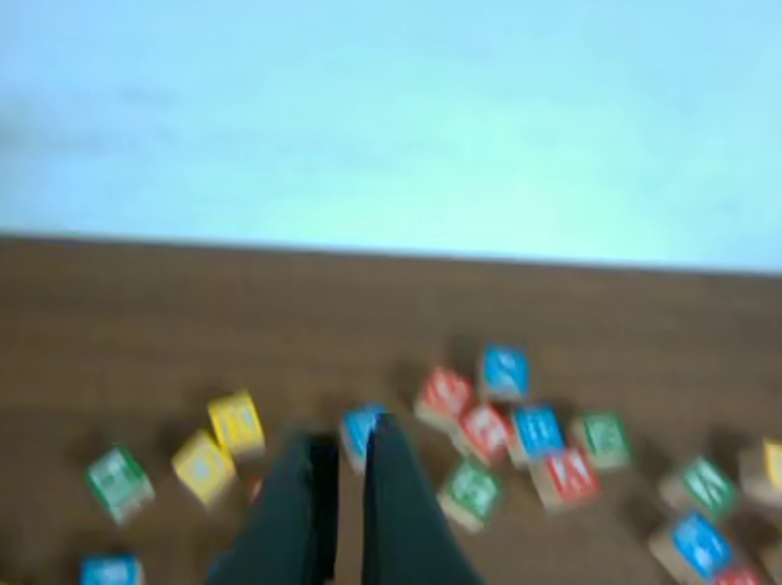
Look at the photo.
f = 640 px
**If x increases rightward in the image, is the image x of the block at column 203, row 467 minus the image x of the wooden cube at column 777, row 467 negative or positive?**
negative

**After turning the image a quarter turn clockwise, would the wooden cube at column 777, row 467 sit below or above the block at column 203, row 467?**
below

